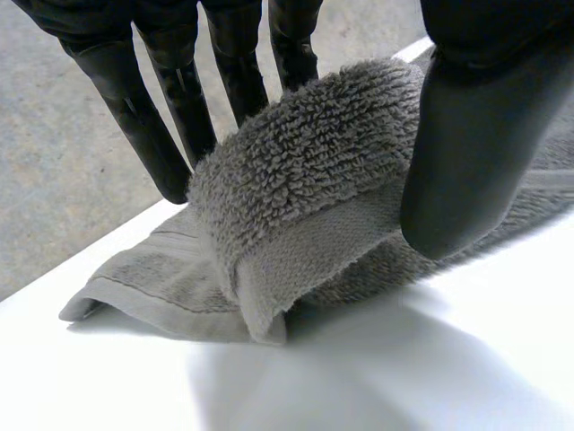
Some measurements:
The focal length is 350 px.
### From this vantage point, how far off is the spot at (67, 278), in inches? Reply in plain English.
Maybe 19.8 inches.

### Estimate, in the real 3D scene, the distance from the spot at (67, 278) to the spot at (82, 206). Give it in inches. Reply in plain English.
About 6.3 inches apart.

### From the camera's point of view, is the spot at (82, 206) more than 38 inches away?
no

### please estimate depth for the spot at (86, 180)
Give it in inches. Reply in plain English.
Roughly 24.1 inches from the viewpoint.

